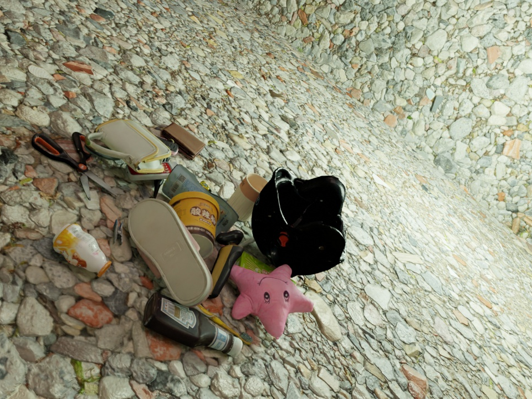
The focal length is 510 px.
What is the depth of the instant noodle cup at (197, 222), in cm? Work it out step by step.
Edge pixels: (173, 196), (210, 255)
Real size across the line of sight ≈ 15.2 cm
Apparent size = √((210 − 173)² + (255 − 196)²) = 70 px
Depth = focal length × real size ÷ apparent size = 510 × 15.2 ÷ 70 = 110.7 cm
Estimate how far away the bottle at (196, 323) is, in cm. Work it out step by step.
Edge pixels: (145, 308), (242, 348)
Real size across the line of sight ≈ 19.5 cm
Apparent size = √((242 − 145)² + (348 − 308)²) = 105 px
Depth = focal length × real size ÷ apparent size = 510 × 19.5 ÷ 105 = 94.7 cm
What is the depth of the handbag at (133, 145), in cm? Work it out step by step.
Edge pixels: (86, 136), (163, 171)
Real size across the line of sight ≈ 19.5 cm
Apparent size = √((163 − 86)² + (171 − 136)²) = 85 px
Depth = focal length × real size ÷ apparent size = 510 × 19.5 ÷ 85 = 117.0 cm
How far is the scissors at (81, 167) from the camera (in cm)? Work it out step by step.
Edge pixels: (32, 136), (114, 195)
Real size across the line of sight ≈ 22.7 cm
Apparent size = √((114 − 32)² + (195 − 136)²) = 101 px
Depth = focal length × real size ÷ apparent size = 510 × 22.7 ÷ 101 = 114.6 cm
